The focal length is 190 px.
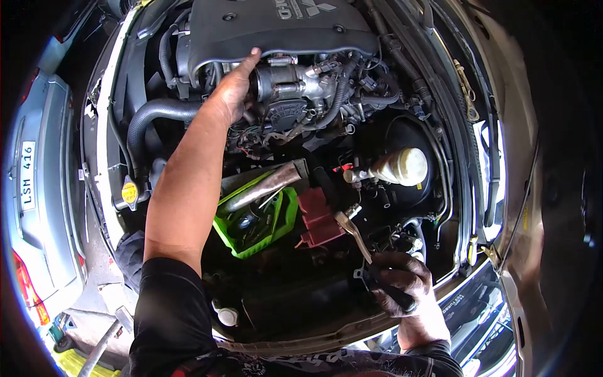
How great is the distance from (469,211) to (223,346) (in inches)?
25.98

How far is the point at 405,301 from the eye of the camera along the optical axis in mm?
188

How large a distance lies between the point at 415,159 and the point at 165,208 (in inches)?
16.77

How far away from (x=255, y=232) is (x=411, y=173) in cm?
40.7

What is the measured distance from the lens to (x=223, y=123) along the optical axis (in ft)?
0.892

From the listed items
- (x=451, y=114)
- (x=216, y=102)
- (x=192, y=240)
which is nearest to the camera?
(x=192, y=240)

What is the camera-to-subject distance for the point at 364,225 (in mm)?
580

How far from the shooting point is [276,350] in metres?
0.308

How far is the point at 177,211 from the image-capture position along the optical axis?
200 millimetres

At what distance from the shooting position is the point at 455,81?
0.878 feet

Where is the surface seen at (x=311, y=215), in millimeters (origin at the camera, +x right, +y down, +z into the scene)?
(16, 31, 336)

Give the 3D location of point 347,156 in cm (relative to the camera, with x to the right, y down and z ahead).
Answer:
(14.2, -13.0, 59.2)

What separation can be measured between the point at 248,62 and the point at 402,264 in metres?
0.369

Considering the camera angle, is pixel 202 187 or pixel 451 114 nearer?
pixel 202 187

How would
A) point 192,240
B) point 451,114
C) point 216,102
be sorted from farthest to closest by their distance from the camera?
1. point 451,114
2. point 216,102
3. point 192,240

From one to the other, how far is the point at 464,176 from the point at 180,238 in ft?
1.739

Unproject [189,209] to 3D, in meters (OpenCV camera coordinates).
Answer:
(-0.143, 0.016, 0.216)

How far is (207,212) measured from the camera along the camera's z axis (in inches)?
9.89

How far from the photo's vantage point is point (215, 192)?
10.61 inches

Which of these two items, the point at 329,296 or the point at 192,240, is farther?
the point at 329,296

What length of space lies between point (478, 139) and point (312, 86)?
1.288 feet

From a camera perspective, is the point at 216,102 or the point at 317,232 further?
the point at 317,232

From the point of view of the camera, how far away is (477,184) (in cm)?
30.9
